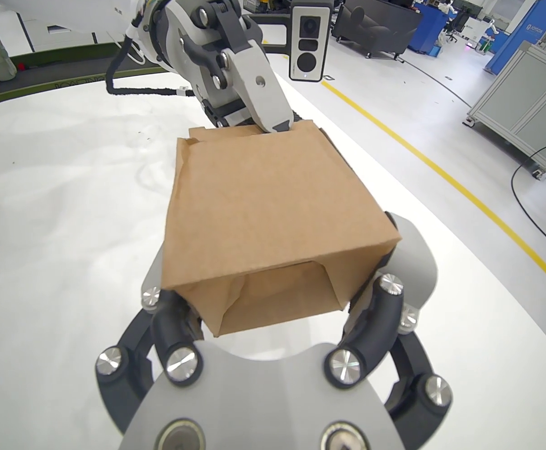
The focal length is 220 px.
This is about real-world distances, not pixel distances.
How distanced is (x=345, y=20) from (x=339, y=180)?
4.506 m

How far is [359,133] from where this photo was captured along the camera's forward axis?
5.590ft

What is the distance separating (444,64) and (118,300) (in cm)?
579.4

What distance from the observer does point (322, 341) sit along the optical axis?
0.699 ft

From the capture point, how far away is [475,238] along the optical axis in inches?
48.49

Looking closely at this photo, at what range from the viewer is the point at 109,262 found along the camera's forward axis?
22.1cm

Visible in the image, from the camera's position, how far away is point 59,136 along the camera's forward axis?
0.308 m

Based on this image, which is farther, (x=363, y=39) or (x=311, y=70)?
(x=363, y=39)

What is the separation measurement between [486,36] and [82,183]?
7.860 m

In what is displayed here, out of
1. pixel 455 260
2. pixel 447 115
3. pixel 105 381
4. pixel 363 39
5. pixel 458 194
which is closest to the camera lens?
pixel 105 381

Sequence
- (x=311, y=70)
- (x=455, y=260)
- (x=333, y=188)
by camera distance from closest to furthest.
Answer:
(x=333, y=188) → (x=311, y=70) → (x=455, y=260)

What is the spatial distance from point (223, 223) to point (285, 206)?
0.079ft

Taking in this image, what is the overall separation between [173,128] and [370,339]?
15.82 inches

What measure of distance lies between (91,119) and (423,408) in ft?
1.647

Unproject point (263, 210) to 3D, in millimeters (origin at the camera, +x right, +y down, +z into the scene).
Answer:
(-5, -5, 83)

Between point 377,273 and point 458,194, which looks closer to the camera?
point 377,273

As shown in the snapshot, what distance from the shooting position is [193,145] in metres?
0.110

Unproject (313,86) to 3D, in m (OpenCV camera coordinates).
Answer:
(0.399, -1.401, 2.115)

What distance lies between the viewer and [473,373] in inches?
8.43

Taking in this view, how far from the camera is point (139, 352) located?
2.92 inches

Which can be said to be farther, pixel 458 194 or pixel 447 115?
pixel 447 115

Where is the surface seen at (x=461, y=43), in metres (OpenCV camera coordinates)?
(4.598, -4.407, 4.665)

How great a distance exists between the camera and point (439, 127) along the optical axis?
2.035m
